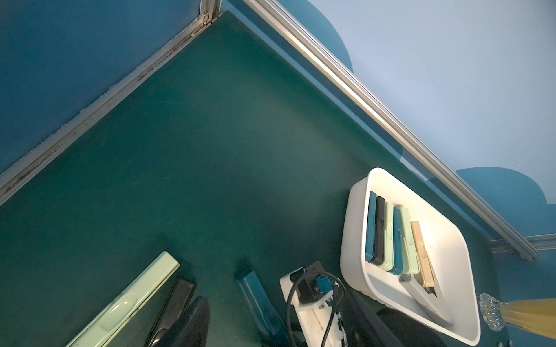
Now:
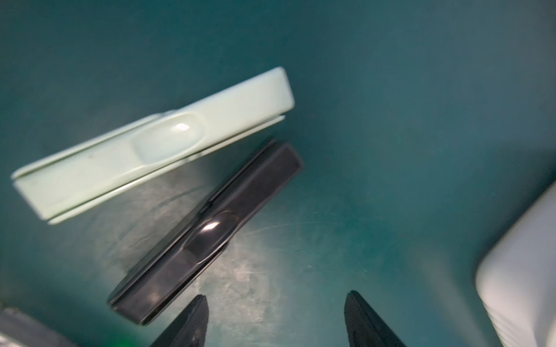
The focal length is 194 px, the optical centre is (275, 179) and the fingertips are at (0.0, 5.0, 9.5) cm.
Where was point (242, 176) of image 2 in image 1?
[165, 308]
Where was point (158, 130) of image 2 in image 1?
[112, 311]
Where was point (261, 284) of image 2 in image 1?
out of view
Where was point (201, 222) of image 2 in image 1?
[148, 344]
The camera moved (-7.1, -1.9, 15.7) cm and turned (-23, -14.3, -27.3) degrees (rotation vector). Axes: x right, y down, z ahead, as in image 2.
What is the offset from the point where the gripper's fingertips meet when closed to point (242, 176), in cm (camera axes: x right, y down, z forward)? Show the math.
Match in image 1: (165, 308)
Lens distortion: small, but non-square pixels can throw off triangulation
Estimated depth ≈ 11.7 cm
Right of the camera = (x − centre x) × depth / focal length = (242 − 275) × 11.7 / 194 = -2.0 cm
Down from the camera = (y − centre y) × depth / focal length = (176 − 179) × 11.7 / 194 = -0.2 cm
Offset = (right, down, depth) − fingertips = (-2.0, -0.2, 11.7) − (0.0, 5.0, 9.5) = (-2.0, -5.2, 2.2) cm
Would closing now pinch that exact spot? no
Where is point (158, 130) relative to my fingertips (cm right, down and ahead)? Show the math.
Match in image 1: (112, 311)
Lens distortion: small, but non-square pixels can throw off triangulation
Estimated depth ≈ 9.4 cm
Right of the camera ≈ -5.7 cm
Down from the camera ≈ -2.2 cm
Offset = (right, down, depth) − fingertips = (-5.7, -2.2, 9.4) − (0.0, 5.0, 9.5) = (-5.7, -7.2, -0.1) cm
Would closing now pinch that exact spot? no
